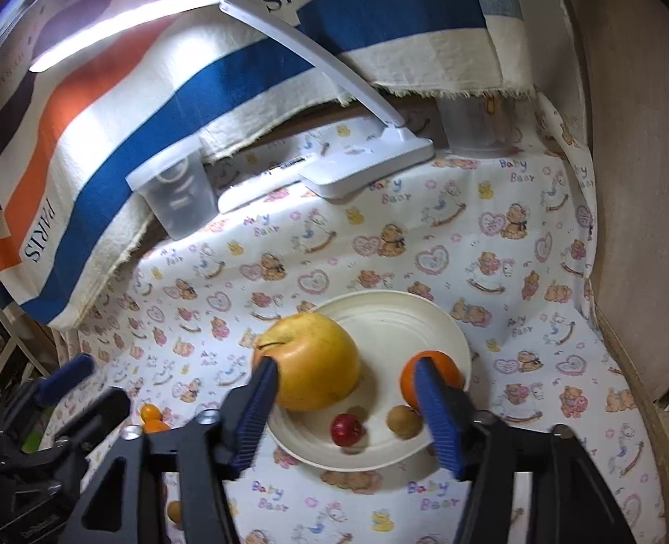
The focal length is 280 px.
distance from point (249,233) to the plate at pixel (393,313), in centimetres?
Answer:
I get 17.4 cm.
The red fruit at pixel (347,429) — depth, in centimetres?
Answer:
Looks like 18.7 cm.
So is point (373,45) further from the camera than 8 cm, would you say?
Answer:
Yep.
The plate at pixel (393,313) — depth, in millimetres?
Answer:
293 mm or so.
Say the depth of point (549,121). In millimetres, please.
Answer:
Point (549,121) sits about 196 mm away.
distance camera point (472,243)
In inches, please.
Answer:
The depth is 10.4 in.
